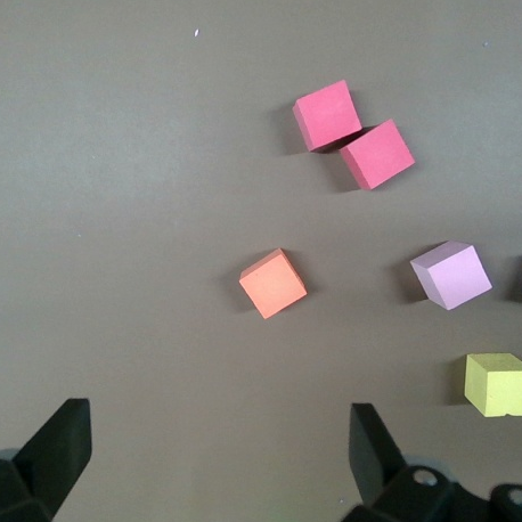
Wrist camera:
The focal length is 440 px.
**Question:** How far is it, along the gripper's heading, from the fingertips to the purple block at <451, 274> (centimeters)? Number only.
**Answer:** 37.0

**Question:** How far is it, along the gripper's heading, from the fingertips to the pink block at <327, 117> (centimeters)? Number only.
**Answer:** 36.4

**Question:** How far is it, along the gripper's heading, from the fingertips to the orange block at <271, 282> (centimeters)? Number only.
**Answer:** 38.0

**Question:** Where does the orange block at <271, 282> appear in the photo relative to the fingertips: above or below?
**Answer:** above

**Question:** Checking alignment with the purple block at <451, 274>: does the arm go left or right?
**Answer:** right

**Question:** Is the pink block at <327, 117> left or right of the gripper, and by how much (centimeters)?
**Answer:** right by 10.1

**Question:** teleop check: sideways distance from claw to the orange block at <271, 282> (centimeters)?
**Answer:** right by 3.8

